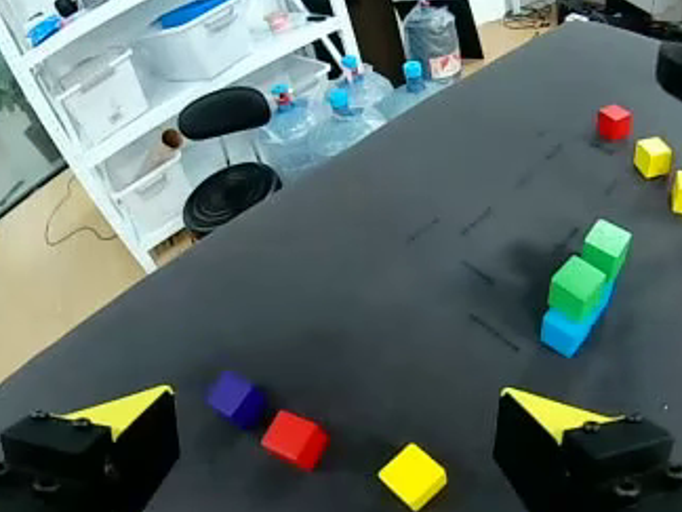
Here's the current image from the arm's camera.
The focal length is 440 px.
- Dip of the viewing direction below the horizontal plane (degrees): 45°
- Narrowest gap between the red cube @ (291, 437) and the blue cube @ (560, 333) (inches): 6.5 inches
